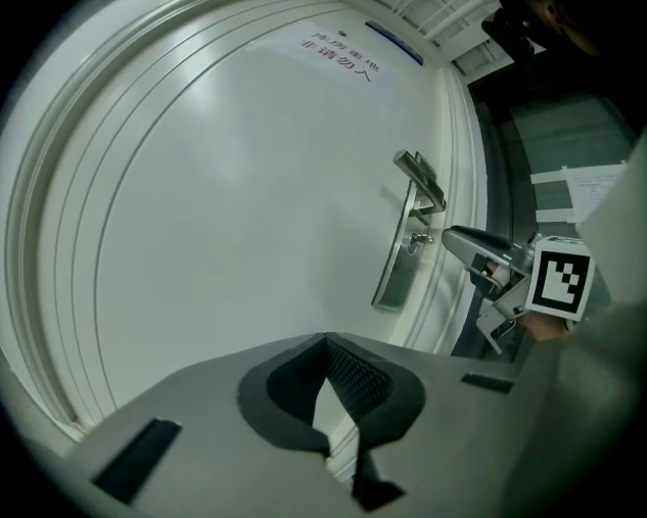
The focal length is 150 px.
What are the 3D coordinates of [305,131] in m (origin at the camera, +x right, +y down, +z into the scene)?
(-0.027, -0.189, 0.189)

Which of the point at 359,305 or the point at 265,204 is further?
the point at 359,305

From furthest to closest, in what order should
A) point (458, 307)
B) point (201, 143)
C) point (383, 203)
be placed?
1. point (458, 307)
2. point (383, 203)
3. point (201, 143)

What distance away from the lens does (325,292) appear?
21.9 centimetres

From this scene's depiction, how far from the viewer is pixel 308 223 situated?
0.665 feet

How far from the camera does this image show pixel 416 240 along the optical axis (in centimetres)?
26.2

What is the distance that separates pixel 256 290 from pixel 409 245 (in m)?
0.259

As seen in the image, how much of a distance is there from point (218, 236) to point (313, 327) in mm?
178

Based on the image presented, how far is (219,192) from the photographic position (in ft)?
0.527

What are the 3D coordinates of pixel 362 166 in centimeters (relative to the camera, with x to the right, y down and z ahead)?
(6.3, -15.2, 22.5)

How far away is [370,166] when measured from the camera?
230 millimetres

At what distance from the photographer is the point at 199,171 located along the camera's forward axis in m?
0.148

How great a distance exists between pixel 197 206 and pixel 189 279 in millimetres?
90

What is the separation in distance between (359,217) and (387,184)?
9.0 centimetres

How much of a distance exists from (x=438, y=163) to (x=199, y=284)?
1.756 feet

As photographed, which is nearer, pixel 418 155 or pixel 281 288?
pixel 281 288

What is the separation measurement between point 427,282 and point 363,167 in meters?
0.239

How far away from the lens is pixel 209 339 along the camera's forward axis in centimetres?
16.6

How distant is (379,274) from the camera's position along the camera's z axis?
24.9 cm

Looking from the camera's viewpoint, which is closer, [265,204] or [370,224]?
[265,204]

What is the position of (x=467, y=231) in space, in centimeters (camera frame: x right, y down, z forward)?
(18.9, -3.6, 15.7)

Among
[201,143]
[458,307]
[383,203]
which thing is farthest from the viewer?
[458,307]

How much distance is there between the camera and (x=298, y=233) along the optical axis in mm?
200
